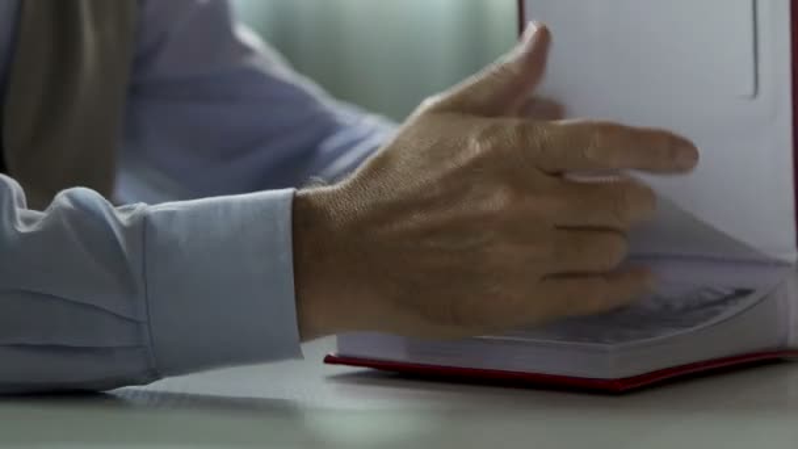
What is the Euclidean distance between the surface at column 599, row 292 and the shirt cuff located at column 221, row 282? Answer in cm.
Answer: The Euclidean distance from the surface at column 599, row 292 to the shirt cuff located at column 221, row 282 measures 18.6 centimeters.
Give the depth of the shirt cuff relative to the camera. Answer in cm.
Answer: From the viewpoint of this photo, the shirt cuff is 93.6 centimeters away.
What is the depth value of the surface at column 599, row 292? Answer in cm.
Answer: Measured from the camera, the surface at column 599, row 292 is 97.1 centimeters away.
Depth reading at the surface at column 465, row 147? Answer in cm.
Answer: Along the camera's viewing axis, the surface at column 465, row 147 is 95.1 centimeters out.
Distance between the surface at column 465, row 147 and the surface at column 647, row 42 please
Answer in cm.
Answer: From the surface at column 465, row 147 to the surface at column 647, row 42 it is 14.6 centimeters.
